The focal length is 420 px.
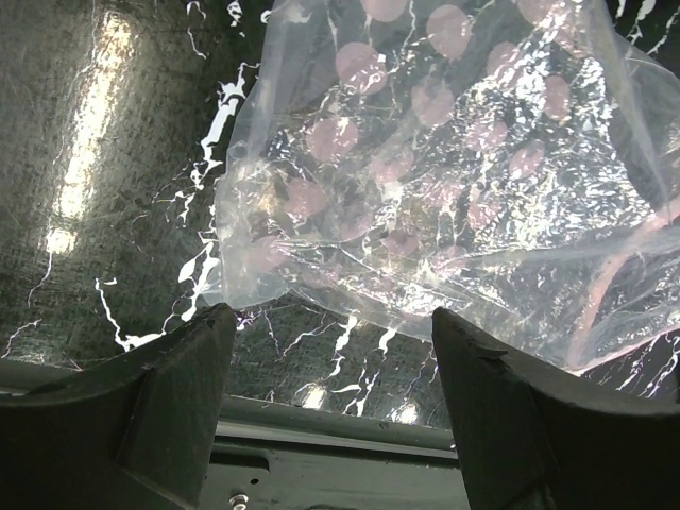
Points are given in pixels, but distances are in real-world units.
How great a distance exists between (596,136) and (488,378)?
0.835 feet

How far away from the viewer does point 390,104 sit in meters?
0.227

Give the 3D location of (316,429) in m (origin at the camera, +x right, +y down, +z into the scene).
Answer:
(-0.020, 0.135, 0.325)

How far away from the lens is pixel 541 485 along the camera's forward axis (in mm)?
69

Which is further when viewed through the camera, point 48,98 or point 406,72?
point 406,72

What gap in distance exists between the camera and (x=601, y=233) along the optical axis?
31.8 centimetres

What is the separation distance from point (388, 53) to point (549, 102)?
0.112 m

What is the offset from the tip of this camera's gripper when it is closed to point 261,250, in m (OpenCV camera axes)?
(-0.045, -0.024, 0.094)

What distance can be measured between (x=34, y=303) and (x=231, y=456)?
0.174 meters

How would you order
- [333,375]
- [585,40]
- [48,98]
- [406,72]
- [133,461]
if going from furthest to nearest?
[333,375]
[585,40]
[406,72]
[48,98]
[133,461]

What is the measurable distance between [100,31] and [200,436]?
0.568 feet

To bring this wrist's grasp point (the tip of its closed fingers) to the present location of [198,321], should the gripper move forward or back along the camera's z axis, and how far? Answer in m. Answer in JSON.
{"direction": "back", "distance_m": 0.026}

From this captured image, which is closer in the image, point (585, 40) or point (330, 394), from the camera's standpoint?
point (585, 40)

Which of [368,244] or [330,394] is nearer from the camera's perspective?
[368,244]

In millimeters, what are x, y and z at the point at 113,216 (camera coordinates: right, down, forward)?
(-118, -22, 212)

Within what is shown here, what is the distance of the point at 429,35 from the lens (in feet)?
0.712

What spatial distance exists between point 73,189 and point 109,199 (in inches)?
0.64

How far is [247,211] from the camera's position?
0.231m

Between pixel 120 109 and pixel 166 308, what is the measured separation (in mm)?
111

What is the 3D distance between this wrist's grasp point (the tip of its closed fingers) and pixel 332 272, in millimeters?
115

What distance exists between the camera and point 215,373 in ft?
0.411

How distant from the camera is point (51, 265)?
0.700ft

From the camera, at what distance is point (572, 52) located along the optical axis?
244 mm

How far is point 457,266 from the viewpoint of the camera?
11.44 inches

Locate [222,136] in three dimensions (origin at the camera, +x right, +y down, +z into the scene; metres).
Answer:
(-0.061, -0.062, 0.210)

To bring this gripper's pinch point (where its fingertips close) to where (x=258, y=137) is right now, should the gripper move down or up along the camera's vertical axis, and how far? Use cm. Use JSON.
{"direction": "up", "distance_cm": 8.2}

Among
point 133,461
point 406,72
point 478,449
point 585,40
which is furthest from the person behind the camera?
point 585,40
